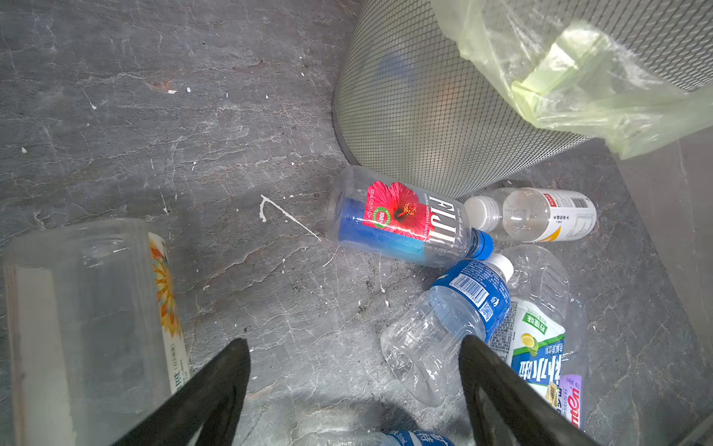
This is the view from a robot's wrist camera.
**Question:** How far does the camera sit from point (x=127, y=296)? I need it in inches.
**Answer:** I'd say 7.1 in.

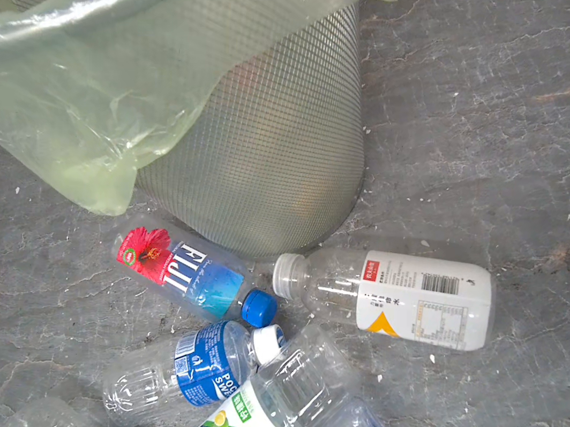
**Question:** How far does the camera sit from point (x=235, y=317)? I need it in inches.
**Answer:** I'd say 13.8 in.

